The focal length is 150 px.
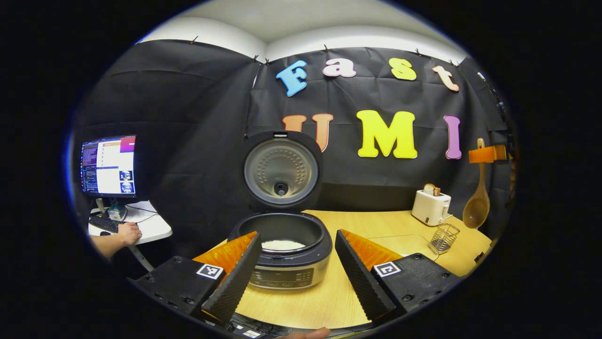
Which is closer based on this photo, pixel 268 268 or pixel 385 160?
pixel 268 268

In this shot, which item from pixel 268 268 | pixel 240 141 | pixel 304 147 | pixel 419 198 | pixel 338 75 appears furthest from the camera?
pixel 240 141

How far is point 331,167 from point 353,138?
0.218m

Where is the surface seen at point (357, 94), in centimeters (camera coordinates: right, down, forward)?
(33.1, -49.9, 71.4)

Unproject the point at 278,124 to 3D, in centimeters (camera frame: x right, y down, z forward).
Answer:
(-14.3, -34.1, 90.8)

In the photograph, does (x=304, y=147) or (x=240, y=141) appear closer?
(x=304, y=147)

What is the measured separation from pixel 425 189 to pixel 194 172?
4.137ft

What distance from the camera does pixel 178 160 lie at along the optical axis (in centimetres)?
63.3

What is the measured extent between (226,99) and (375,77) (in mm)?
971

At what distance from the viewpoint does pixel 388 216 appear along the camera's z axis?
2.185 feet

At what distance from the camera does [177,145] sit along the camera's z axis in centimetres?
61.9

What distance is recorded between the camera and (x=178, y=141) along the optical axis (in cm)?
62.0

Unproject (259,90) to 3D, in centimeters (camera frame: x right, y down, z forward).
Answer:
(-30.4, -68.1, 93.9)

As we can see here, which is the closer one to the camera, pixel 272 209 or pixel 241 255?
pixel 241 255

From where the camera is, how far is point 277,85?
0.916 meters

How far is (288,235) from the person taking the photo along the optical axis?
1.308 feet

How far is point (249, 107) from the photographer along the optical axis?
0.951m

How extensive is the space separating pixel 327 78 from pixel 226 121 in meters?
0.728

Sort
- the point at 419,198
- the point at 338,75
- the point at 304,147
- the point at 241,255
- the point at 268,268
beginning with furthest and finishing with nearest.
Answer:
the point at 338,75, the point at 419,198, the point at 304,147, the point at 268,268, the point at 241,255

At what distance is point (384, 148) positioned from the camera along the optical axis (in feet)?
2.265

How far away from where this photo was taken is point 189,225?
678mm

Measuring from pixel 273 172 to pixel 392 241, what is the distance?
505 mm

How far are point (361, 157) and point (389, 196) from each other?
0.962 ft
